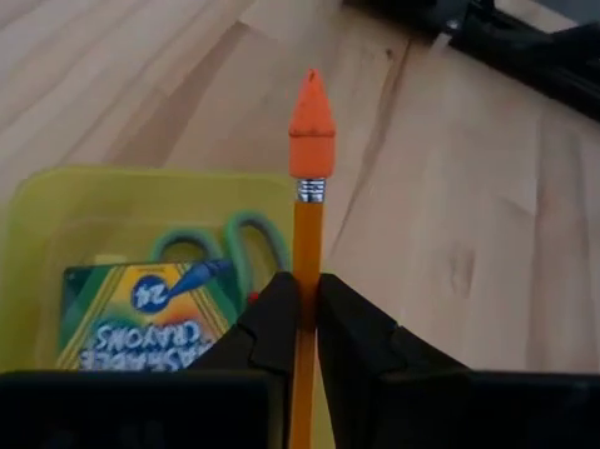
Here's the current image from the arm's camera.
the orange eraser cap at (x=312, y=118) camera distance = 9.3 cm
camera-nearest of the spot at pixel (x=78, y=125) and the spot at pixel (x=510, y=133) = The spot at pixel (x=78, y=125)
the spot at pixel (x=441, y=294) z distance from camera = 27.3 cm
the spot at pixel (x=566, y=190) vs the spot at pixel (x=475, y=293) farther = The spot at pixel (x=566, y=190)
